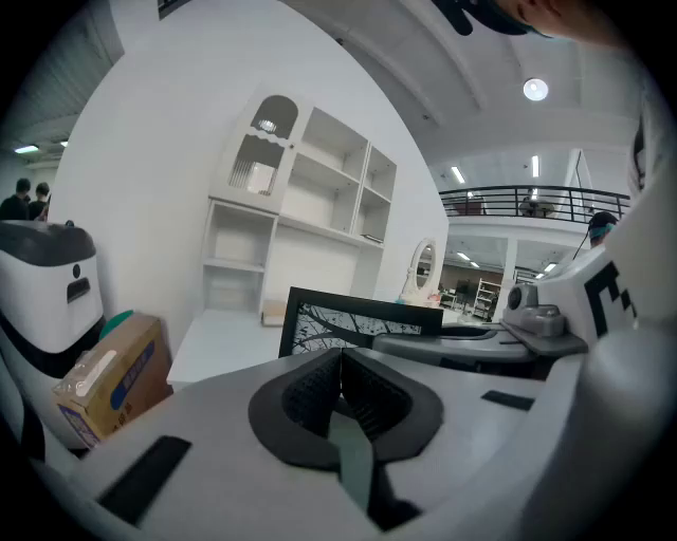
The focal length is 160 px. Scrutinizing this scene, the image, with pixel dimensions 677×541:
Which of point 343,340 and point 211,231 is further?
point 211,231

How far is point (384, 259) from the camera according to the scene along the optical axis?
107.0cm

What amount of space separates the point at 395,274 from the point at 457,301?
5874mm

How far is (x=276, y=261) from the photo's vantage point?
3.032 feet

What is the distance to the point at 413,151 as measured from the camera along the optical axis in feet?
4.88

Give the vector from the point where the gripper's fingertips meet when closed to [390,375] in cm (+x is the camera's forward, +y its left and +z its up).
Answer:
(-4.2, -1.7, 0.1)

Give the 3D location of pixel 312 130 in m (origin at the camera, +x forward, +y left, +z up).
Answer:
(0.812, 0.174, 0.882)

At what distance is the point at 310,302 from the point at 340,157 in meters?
1.19

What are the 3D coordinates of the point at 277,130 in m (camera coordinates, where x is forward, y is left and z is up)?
(0.557, 0.282, 0.630)

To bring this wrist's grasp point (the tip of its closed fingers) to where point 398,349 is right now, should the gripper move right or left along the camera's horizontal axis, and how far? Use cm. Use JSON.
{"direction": "right", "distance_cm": 3.1}

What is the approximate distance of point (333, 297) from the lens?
0.15 m

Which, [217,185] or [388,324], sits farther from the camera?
[217,185]

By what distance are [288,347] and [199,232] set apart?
62.6cm

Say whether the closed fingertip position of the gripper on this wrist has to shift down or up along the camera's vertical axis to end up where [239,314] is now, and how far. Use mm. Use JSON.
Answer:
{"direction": "down", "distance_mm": 165}

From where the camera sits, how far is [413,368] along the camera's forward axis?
7.2cm

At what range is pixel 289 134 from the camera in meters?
0.59

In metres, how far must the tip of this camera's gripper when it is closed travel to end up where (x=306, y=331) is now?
0.07

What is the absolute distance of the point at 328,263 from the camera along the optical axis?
3.660 feet

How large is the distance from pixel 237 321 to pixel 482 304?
771.1 centimetres

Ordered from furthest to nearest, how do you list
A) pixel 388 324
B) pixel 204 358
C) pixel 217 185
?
pixel 217 185
pixel 204 358
pixel 388 324

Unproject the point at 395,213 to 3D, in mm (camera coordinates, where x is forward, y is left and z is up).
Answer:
(1410, -515, 525)

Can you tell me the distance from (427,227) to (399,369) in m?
2.12

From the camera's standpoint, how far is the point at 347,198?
36.89 inches

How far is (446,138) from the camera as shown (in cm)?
236.3

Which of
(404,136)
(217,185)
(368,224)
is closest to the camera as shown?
(217,185)

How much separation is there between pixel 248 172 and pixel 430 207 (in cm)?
200.4

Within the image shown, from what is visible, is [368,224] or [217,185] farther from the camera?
[368,224]
